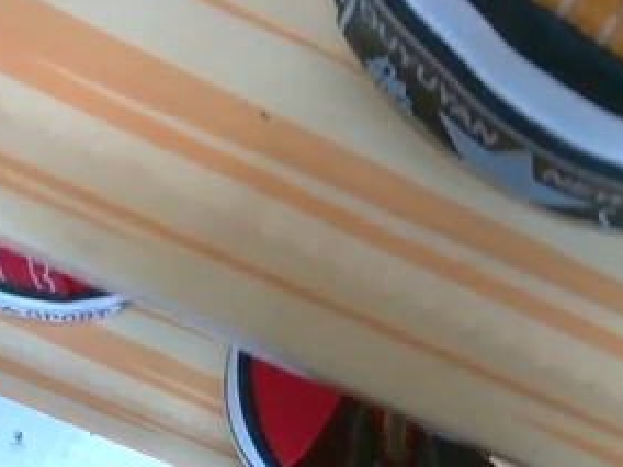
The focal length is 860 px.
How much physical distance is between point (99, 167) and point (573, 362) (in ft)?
0.152

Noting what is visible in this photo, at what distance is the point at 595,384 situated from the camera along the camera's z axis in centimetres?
7.8

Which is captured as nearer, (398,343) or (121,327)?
(398,343)

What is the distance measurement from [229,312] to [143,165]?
0.015 m

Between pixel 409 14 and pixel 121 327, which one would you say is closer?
pixel 409 14

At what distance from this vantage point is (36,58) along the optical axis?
3.18 inches

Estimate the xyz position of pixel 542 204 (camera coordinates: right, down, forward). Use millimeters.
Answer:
(21, -3, 76)

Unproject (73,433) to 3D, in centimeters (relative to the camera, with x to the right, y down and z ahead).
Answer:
(-5.8, 4.9, 21.3)

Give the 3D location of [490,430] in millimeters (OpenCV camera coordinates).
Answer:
(16, 18, 75)

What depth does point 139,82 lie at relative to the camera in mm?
81

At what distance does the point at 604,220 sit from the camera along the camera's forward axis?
0.074 m

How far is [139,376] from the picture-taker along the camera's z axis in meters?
0.204

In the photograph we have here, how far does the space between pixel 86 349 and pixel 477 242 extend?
5.64 inches

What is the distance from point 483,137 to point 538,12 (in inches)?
0.57

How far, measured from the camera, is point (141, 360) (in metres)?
0.205

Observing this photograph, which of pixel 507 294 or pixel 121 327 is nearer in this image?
pixel 507 294

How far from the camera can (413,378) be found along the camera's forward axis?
0.076 meters

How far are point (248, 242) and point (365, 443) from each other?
0.189 feet

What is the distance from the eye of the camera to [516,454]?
0.075 metres

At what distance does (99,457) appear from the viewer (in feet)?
0.695

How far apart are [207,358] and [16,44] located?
13.4 centimetres
